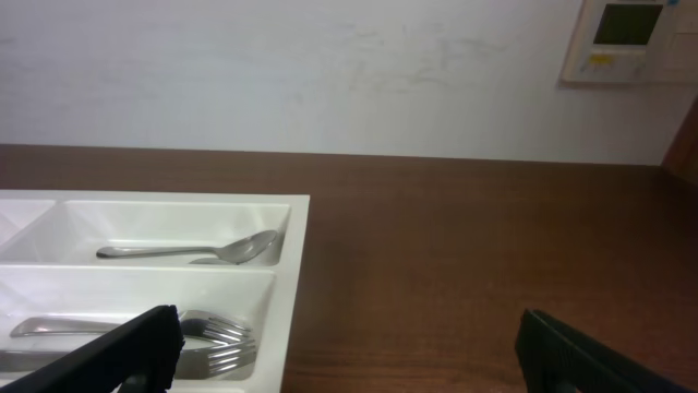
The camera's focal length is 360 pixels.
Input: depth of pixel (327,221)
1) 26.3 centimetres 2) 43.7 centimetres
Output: 2)
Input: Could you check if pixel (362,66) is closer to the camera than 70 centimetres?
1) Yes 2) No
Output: 1)
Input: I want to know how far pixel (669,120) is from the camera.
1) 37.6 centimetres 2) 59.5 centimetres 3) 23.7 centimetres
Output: 2)
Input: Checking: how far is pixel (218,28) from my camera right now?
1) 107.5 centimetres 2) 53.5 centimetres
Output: 2)
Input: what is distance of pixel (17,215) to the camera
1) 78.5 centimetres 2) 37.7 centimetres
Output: 2)
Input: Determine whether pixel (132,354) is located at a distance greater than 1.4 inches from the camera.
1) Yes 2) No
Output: 1)
